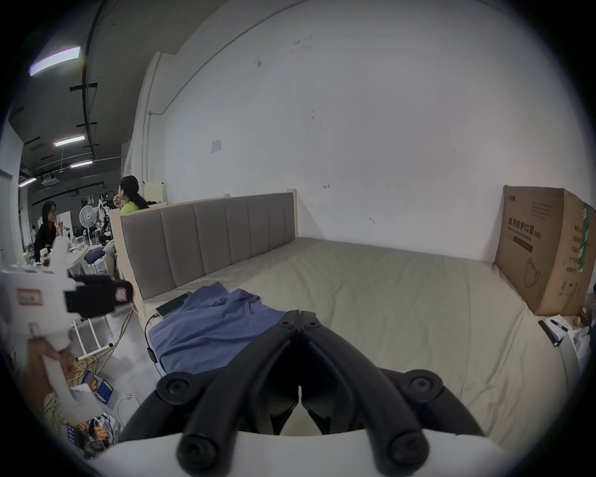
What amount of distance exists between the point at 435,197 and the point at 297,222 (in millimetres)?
1015

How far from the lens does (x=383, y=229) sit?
3.529ft

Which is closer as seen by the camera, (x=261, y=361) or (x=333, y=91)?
(x=261, y=361)

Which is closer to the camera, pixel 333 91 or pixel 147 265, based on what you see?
pixel 147 265

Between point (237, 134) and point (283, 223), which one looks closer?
point (283, 223)

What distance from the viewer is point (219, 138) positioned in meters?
1.731

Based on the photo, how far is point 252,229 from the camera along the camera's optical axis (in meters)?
1.002

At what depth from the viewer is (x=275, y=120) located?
4.272ft

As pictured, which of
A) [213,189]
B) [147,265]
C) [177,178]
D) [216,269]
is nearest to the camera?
[147,265]

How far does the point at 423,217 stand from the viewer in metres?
0.911

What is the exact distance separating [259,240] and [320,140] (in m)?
0.831

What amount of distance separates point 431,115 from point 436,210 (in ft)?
1.981

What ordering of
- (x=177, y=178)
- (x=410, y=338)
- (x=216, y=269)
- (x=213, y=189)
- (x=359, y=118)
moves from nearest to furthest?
(x=410, y=338) < (x=216, y=269) < (x=359, y=118) < (x=213, y=189) < (x=177, y=178)

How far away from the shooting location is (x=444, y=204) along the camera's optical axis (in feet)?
2.673

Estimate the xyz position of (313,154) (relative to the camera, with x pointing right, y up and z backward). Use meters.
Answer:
(0.114, 0.624, -1.211)

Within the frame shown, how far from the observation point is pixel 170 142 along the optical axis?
263.1cm

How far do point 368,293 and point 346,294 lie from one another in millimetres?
85

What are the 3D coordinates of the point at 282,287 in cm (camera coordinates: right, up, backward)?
(-6.0, -18.8, -66.3)

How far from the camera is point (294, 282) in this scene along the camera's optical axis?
2.304 feet

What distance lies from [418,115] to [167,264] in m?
1.559

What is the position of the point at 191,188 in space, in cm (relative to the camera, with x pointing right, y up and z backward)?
(-163.9, 77.3, -233.6)

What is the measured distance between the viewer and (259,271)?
0.808 metres

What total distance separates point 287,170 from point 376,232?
0.834 meters
